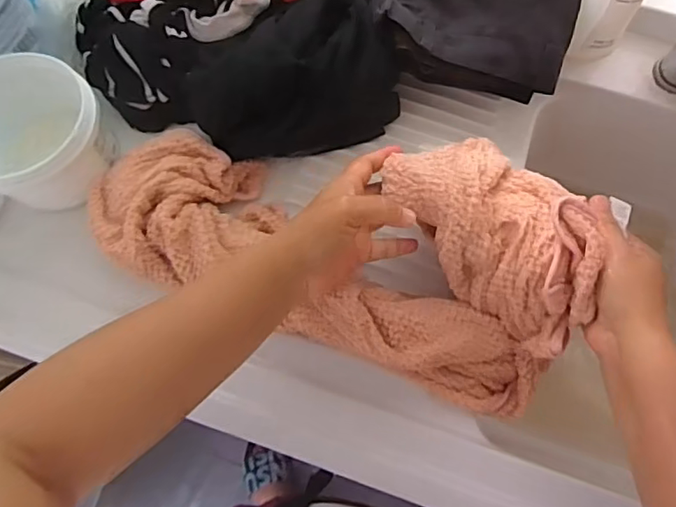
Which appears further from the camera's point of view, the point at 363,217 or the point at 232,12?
the point at 232,12

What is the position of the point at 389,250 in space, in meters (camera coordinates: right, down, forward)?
(0.046, -0.004, 0.480)

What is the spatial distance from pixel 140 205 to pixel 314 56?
0.206 metres

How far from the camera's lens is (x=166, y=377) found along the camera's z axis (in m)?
0.380

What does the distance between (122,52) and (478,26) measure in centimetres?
35.7

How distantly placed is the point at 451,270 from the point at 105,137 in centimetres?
36.4

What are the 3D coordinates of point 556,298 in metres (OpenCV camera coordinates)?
(0.165, 0.032, 0.419)

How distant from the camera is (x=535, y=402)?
2.573 feet

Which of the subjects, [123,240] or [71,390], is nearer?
[71,390]

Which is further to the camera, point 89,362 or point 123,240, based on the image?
point 123,240

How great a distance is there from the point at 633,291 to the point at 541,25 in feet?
0.908

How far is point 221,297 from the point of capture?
0.388 m

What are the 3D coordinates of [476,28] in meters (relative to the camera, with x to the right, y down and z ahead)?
(0.143, -0.231, 0.538)

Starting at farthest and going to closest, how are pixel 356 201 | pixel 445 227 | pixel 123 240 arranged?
pixel 123 240 > pixel 445 227 > pixel 356 201

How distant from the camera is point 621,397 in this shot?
0.406 meters

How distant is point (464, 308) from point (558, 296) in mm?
85

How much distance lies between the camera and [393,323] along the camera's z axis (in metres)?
0.473

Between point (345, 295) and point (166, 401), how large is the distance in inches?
5.90

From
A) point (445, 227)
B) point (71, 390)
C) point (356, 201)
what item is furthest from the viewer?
point (445, 227)

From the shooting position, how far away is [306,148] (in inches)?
22.13

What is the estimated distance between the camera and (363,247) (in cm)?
47.6

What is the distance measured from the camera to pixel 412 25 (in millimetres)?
518

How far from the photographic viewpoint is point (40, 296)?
643 mm
